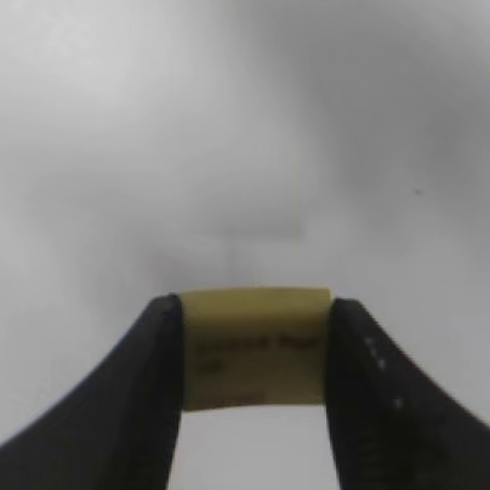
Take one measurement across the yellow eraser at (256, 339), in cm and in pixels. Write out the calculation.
Real span ≈ 2.3 cm
Edges: (256, 288), (258, 404)
Span in pixels = √((258 - 256)² + (404 - 288)²) = 116 px
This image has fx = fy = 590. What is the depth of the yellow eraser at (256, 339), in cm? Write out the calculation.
Depth = focal length · real span / span in pixels = 590 · 2.3 / 116 = 11.7 cm
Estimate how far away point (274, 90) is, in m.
0.153
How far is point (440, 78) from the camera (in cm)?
15.6
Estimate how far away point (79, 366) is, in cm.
17.4
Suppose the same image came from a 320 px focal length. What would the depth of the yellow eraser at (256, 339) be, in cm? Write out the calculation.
Depth = focal length · real span / span in pixels = 320 · 2.3 / 116 = 6.3 cm
